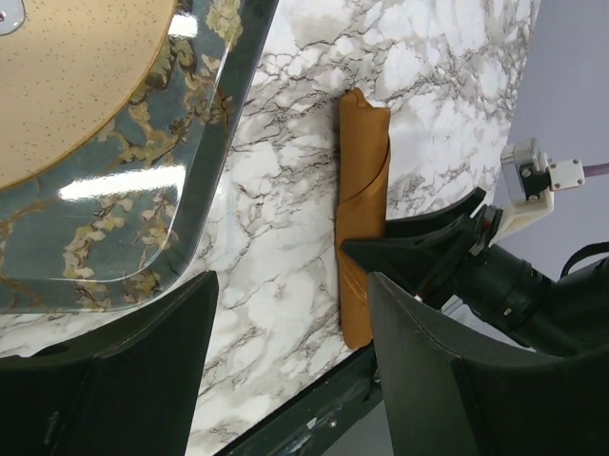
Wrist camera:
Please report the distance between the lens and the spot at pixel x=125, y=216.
208 mm.
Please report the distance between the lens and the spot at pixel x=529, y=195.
263 mm.
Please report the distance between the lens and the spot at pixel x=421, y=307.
104 mm.
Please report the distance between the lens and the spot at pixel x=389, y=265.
332 mm.
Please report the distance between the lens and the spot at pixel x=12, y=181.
142 mm.
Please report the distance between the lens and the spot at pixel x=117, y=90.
160 mm.
